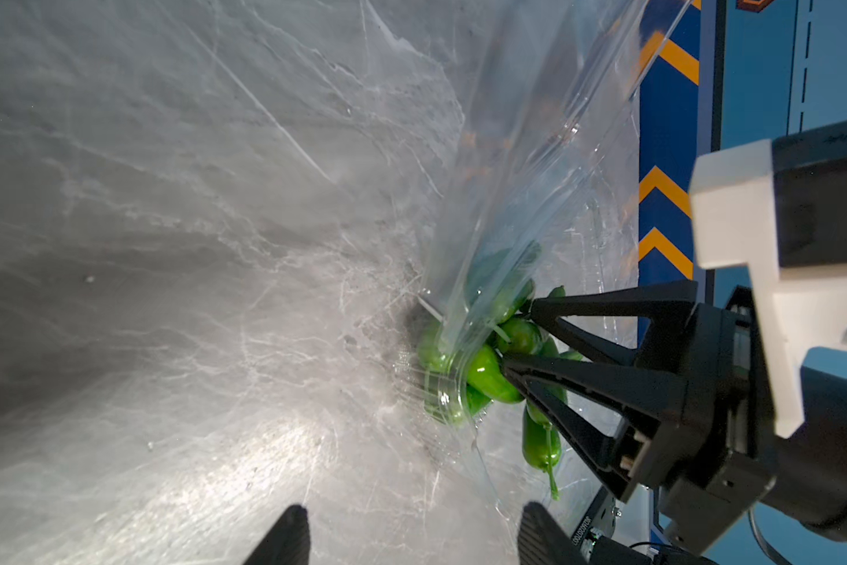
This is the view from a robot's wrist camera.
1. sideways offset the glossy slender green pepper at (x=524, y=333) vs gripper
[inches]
right by 2.3 inches
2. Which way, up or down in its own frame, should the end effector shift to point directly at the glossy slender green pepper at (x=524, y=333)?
down
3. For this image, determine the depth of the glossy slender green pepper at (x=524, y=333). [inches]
approx. 8.3 inches
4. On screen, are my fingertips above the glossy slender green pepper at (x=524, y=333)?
no
